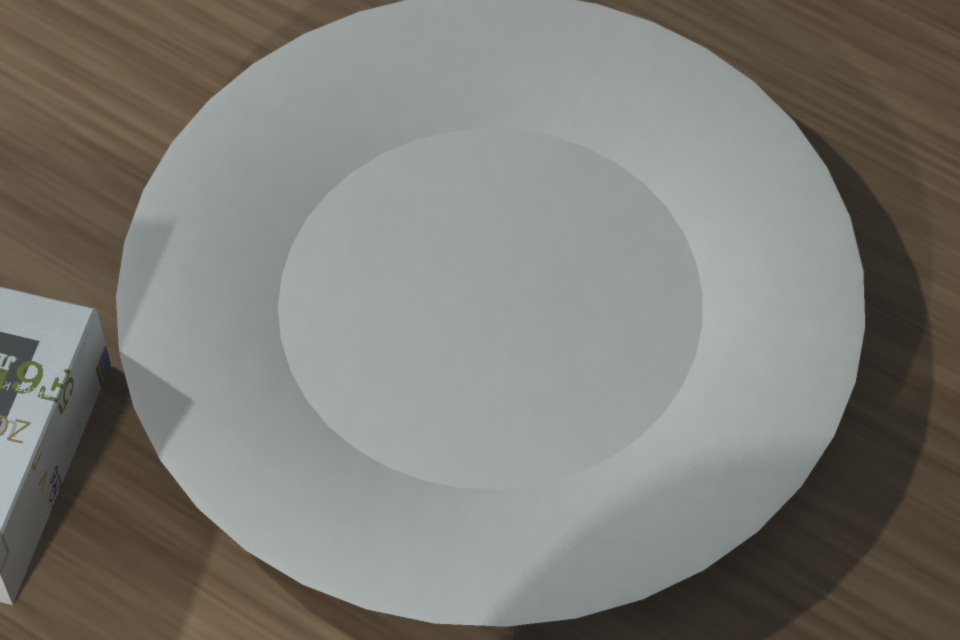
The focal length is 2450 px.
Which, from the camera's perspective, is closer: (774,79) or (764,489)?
(764,489)

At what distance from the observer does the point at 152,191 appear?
800 millimetres

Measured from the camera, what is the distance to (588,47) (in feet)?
2.73

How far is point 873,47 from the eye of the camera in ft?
2.78

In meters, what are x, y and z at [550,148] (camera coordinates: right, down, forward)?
(0.024, -0.057, 0.820)

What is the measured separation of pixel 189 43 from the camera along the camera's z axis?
85.0cm

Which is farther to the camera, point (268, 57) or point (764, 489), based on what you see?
point (268, 57)

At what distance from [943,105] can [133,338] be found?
285mm

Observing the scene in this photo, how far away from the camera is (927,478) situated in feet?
2.49

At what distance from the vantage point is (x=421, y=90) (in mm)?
827

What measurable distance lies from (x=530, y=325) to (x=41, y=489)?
0.534ft

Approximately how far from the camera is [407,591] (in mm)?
725

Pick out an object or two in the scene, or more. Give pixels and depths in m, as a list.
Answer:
- plate (490, 309): 0.787 m

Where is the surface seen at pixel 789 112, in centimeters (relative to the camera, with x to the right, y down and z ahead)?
(10.5, -7.0, 83.2)

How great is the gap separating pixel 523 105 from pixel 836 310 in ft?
0.43

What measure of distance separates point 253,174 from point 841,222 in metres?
0.19

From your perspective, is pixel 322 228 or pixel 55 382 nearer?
pixel 55 382

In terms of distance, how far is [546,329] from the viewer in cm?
78.3
